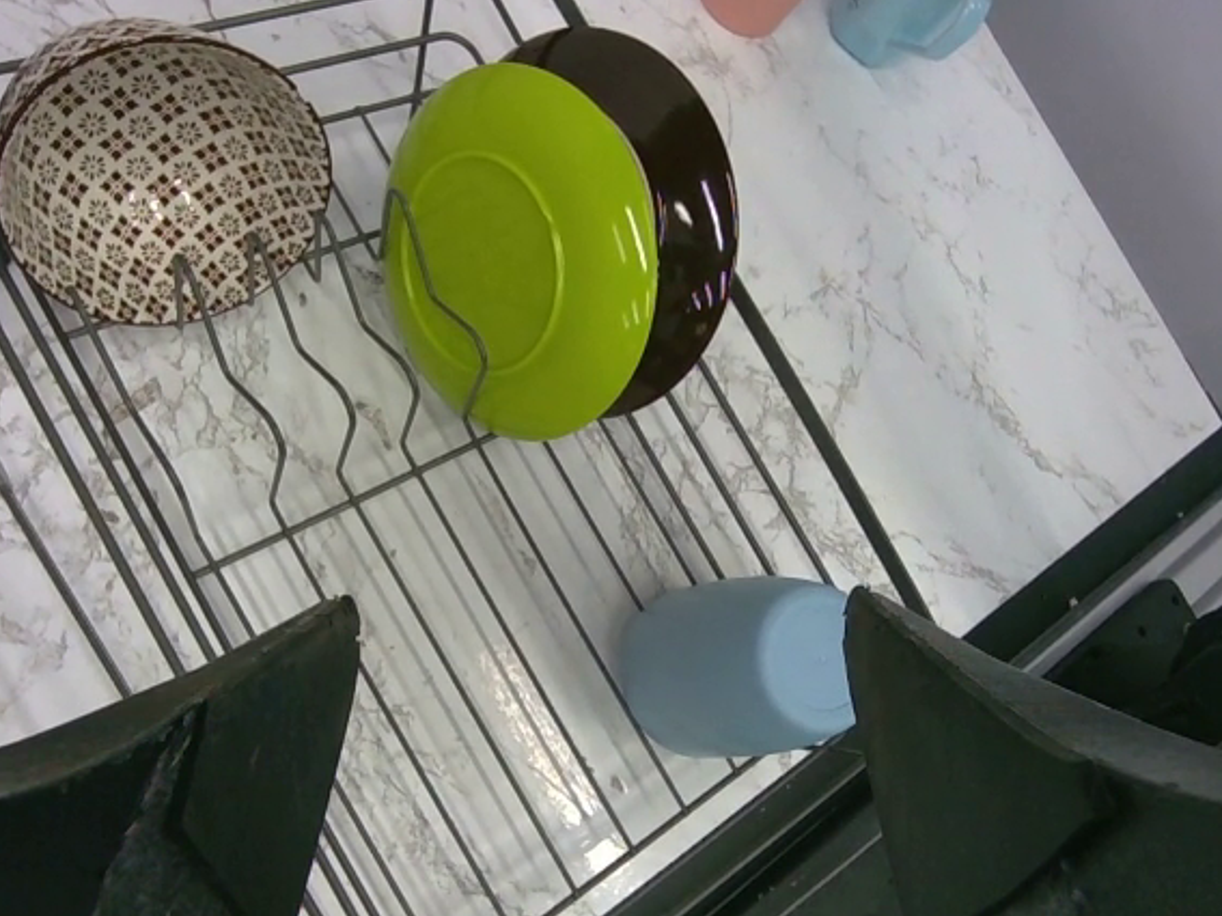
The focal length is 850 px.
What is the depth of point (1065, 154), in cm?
66.2
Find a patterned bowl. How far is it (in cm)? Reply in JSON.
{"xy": [154, 143], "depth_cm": 33.3}
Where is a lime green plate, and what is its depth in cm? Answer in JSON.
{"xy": [522, 186], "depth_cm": 31.5}
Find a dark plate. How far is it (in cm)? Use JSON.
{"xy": [623, 76], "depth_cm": 31.6}
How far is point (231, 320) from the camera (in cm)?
37.8
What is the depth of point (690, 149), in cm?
31.1
